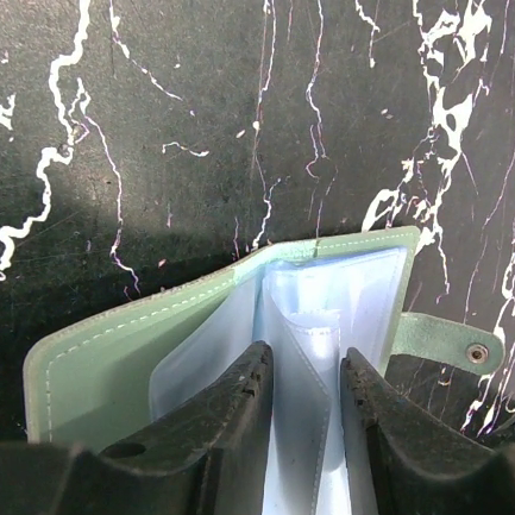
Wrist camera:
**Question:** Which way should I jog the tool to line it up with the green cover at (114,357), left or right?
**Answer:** left

